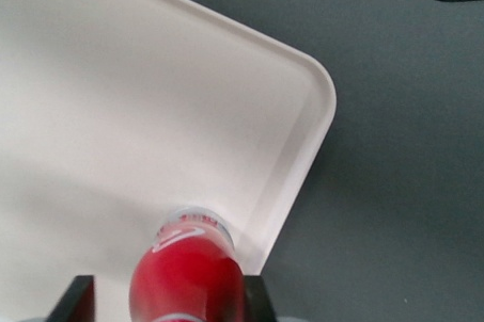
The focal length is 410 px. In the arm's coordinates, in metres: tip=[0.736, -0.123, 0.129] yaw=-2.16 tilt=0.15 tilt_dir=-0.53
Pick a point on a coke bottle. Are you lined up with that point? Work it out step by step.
Coke bottle: at (186, 284)
Going straight down, the gripper lands at: (162, 294)
Gap right in the image ≈ 0.009 m
Gap up in the image ≈ 0.007 m
Image right, in the arm's axes = (cos(yaw), sin(yaw)) = (cos(-2.16), sin(-2.16)) = (-0.556, -0.831)
Image up, in the arm's axes = (-sin(yaw), cos(yaw)) = (0.831, -0.556)
Move = gap right × image right + gap up × image up = 0.009 × (-0.556, -0.831) + 0.007 × (0.831, -0.556) = (0.001, -0.011) m
Target = tip + move = (0.736, -0.123) + (0.001, -0.011) = (0.737, -0.134) m
Distance to move = √(0.001² + (-0.011)²) = 0.011 m
Lined up (within 0.02 m)? 0.011 < 0.02, so yes
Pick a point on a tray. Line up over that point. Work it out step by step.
Tray: at (3, 110)
Going straight down, the gripper lands at: (162, 294)
Gap right in the image ≈ -0.122 m
Gap up in the image ≈ 0.088 m
Image right, in the arm's axes = (cos(yaw), sin(yaw)) = (cos(-2.16), sin(-2.16)) = (-0.556, -0.831)
Image up, in the arm's axes = (-sin(yaw), cos(yaw)) = (0.831, -0.556)
Move = gap right × image right + gap up × image up = -0.122 × (-0.556, -0.831) + 0.088 × (0.831, -0.556) = (0.141, 0.052) m
Target = tip + move = (0.736, -0.123) + (0.141, 0.052) = (0.877, -0.071) m
Distance to move = √(0.141² + 0.052²) = 0.150 m
Lined up before moving (within 0.02 m)? 0.150 ≥ 0.02, so no
